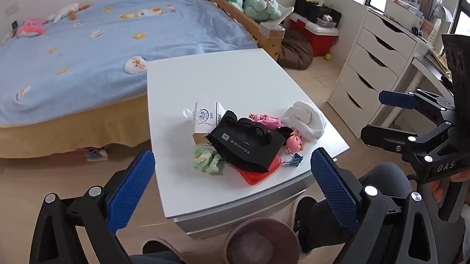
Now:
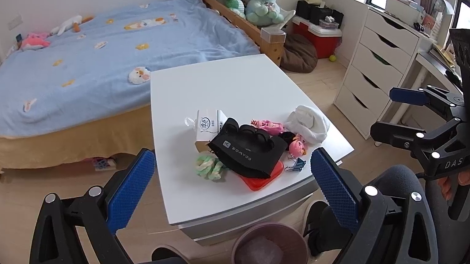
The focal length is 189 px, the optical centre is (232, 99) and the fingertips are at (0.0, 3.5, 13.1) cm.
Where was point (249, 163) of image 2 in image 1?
[248, 157]
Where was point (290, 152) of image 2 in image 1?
[287, 147]
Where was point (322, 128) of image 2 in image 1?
[319, 124]
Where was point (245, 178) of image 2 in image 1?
[243, 172]
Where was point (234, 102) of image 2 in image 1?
[232, 95]
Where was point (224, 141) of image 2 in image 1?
[223, 133]
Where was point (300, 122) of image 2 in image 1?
[297, 118]
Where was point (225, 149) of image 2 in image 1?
[224, 142]
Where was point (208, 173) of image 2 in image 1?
[206, 166]
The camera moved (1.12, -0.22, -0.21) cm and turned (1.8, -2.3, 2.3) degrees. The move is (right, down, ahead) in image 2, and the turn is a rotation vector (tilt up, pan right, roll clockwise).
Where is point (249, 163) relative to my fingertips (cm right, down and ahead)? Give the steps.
Same point in image 1: (248, 157)
Lens distortion: small
Corrected for the turn = (248, 157) rotated by (-1.8, 2.3, -2.3) degrees = (258, 163)
Disparity in x = 258 - 249 = 9 px, too small to triangulate
Estimated depth ≈ 24.7 cm
Right of the camera ≈ 2.3 cm
Down from the camera ≈ 8.8 cm
From the fingertips = (right, down, depth) - fingertips = (2.3, 8.8, 24.7) - (0.0, 3.5, 13.1) = (2.3, 5.3, 11.6) cm
Between the fingers? no
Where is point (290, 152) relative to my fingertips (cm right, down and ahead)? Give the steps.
Same point in image 1: (287, 147)
Lens distortion: small
Corrected for the turn = (287, 147) rotated by (-1.8, 2.3, -2.3) degrees = (298, 152)
Disparity in x = 298 - 290 = 8 px, too small to triangulate
Estimated depth ≈ 29.1 cm
Right of the camera ≈ 9.4 cm
Down from the camera ≈ 8.7 cm
From the fingertips = (right, down, depth) - fingertips = (9.4, 8.7, 29.1) - (0.0, 3.5, 13.1) = (9.4, 5.2, 16.0) cm
Between the fingers? no
